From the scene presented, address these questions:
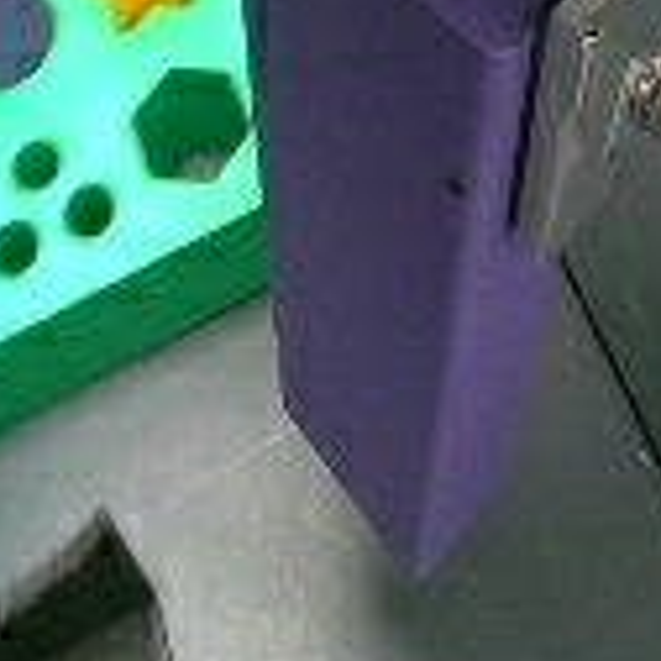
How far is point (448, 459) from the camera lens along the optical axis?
0.197m

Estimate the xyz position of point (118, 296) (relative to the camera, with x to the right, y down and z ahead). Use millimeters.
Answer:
(-86, -11, 339)

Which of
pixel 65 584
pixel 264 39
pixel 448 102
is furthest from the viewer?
pixel 65 584

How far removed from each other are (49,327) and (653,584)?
25.3 cm

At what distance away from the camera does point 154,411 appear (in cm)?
36.5

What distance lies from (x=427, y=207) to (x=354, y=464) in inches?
4.06

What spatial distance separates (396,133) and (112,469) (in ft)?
0.830

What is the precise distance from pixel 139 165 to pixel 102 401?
0.262 ft

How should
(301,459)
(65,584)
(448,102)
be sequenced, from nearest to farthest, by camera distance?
1. (448,102)
2. (65,584)
3. (301,459)

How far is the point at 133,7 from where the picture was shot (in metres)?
0.373

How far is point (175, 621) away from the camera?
0.334m

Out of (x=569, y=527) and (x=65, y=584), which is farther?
(x=569, y=527)

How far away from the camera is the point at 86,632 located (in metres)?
0.321

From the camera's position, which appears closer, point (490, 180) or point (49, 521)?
point (490, 180)

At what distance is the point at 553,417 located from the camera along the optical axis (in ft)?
1.169

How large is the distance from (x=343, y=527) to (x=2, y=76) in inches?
8.24

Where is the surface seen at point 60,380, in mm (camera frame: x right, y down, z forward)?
(-115, 15, 359)

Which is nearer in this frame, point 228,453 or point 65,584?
point 65,584

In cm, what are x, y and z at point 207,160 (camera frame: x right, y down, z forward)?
(-6.1, -6.4, 40.8)

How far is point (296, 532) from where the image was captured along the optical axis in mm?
344

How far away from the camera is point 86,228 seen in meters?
0.362

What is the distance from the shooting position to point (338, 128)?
14.9 cm

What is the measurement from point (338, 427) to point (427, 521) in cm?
3.1
